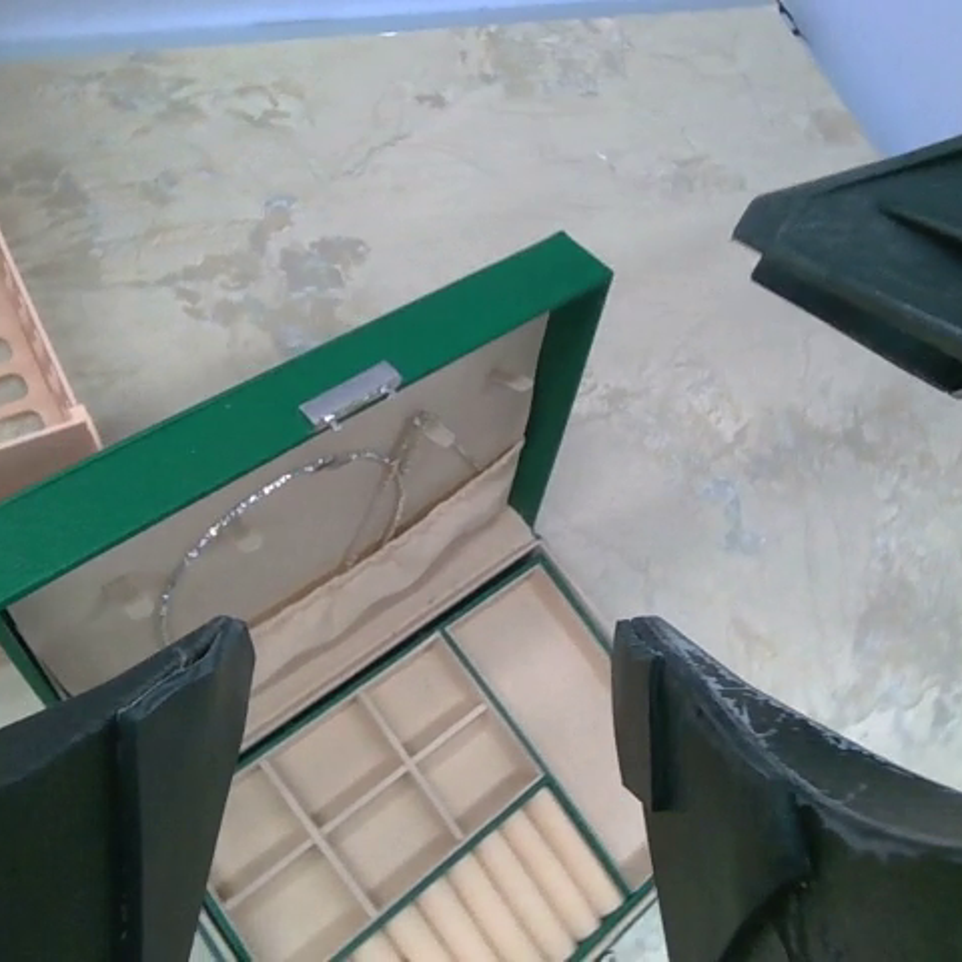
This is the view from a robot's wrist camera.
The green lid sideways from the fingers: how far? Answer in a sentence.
Centering the tool tip on the green lid calls for a sideways translation of 0.107 m to the left.
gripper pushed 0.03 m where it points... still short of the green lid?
Yep
